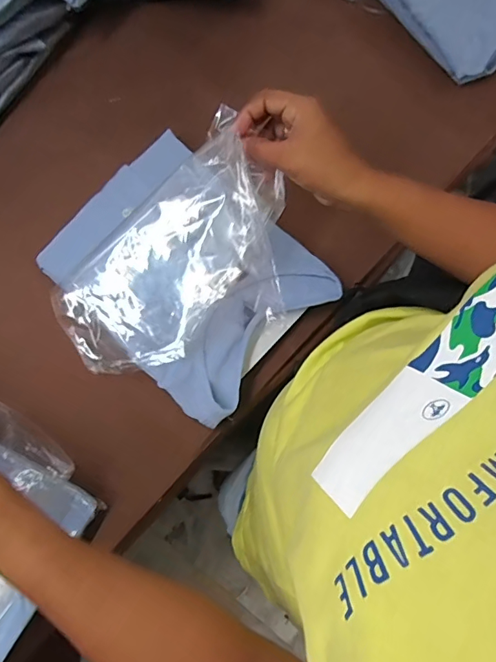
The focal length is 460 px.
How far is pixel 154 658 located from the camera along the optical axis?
11.44 inches

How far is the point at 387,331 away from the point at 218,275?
16.7 cm

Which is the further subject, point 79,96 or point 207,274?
point 79,96

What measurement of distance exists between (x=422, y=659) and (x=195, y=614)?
222 millimetres

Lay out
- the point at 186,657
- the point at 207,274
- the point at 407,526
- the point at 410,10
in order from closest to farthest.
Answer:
1. the point at 407,526
2. the point at 186,657
3. the point at 207,274
4. the point at 410,10

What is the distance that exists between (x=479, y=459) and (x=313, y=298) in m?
0.317

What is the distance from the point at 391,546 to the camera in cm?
16.6

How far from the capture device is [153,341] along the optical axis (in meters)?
0.460

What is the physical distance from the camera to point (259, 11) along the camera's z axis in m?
0.589

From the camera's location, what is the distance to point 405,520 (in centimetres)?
17.1

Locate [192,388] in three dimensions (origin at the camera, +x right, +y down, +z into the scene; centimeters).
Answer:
(-5.7, 5.8, 46.3)

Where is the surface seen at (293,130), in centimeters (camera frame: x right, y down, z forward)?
(3.8, -16.7, 38.3)

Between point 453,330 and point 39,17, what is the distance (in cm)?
57.3

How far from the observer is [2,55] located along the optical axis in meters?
0.511

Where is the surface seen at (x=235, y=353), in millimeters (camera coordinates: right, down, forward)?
(-13, 24, 473)

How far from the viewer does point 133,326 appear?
45.6cm

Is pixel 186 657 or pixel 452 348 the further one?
pixel 186 657

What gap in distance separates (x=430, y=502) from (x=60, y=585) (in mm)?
256

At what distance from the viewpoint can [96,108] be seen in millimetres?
560

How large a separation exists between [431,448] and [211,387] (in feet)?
0.969

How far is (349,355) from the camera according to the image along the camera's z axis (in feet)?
1.189

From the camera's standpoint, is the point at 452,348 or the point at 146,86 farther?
the point at 146,86

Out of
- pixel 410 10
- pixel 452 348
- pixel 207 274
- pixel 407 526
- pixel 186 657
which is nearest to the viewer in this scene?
pixel 407 526
